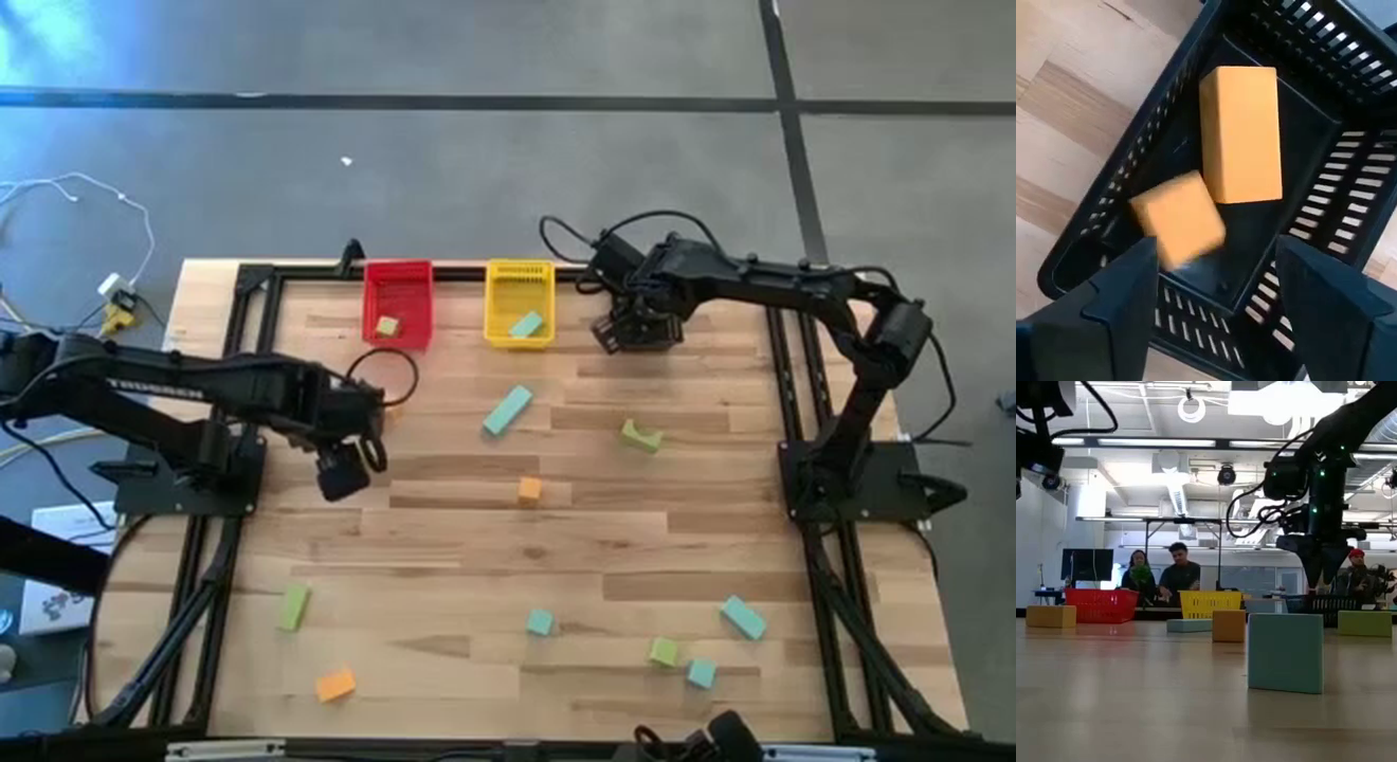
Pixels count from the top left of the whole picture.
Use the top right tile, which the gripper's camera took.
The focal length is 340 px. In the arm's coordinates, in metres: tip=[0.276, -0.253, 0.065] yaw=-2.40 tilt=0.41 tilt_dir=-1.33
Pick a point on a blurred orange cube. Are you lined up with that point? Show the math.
Blurred orange cube: pixel (1181, 216)
Spot straight below the gripper: (1192, 232)
Gap right in the image ≈ -0.005 m
Gap up in the image ≈ 0.007 m
Image right, in the arm's axes = (cos(yaw), sin(yaw)) = (cos(-2.40), sin(-2.40)) = (-0.737, -0.675)
Image up, in the arm's axes = (-sin(yaw), cos(yaw)) = (0.675, -0.737)
Move = gap right * image right + gap up * image up = -0.005 * (-0.737, -0.675) + 0.007 * (0.675, -0.737) = (0.008, -0.002) m
Goal = tip + move = (0.276, -0.253) + (0.008, -0.002) = (0.284, -0.255) m
Length of the move = sqrt(0.008^2 + (-0.002)^2) = 0.008 m
Lined up (within 0.02 m)? 0.008 < 0.02, so yes
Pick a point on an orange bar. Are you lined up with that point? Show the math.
Orange bar: pixel (1240, 134)
Spot straight below the gripper: (1192, 232)
Gap right in the image ≈ 0.021 m
Gap up in the image ≈ 0.044 m
Image right, in the arm's axes = (cos(yaw), sin(yaw)) = (cos(-2.40), sin(-2.40)) = (-0.737, -0.675)
Image up, in the arm's axes = (-sin(yaw), cos(yaw)) = (0.675, -0.737)
Move = gap right * image right + gap up * image up = 0.021 * (-0.737, -0.675) + 0.044 * (0.675, -0.737) = (0.014, -0.047) m
Goal = tip + move = (0.276, -0.253) + (0.014, -0.047) = (0.290, -0.300) m
Length of the move = sqrt(0.014^2 + (-0.047)^2) = 0.049 m
Lined up (within 0.02 m)? 0.049 >= 0.02, so no
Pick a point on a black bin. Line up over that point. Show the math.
Black bin: pixel (1341, 181)
Spot straight below the gripper: (1192, 232)
Gap right in the image ≈ 0.080 m
Gap up in the image ≈ 0.023 m
Image right, in the arm's axes = (cos(yaw), sin(yaw)) = (cos(-2.40), sin(-2.40)) = (-0.737, -0.675)
Image up, in the arm's axes = (-sin(yaw), cos(yaw)) = (0.675, -0.737)
Move = gap right * image right + gap up * image up = 0.080 * (-0.737, -0.675) + 0.023 * (0.675, -0.737) = (-0.043, -0.071) m
Goal = tip + move = (0.276, -0.253) + (-0.043, -0.071) = (0.233, -0.324) m
Length of the move = sqrt((-0.043)^2 + (-0.071)^2) = 0.083 m
Lined up before the move (within 0.02 m)? 0.083 >= 0.02, so no
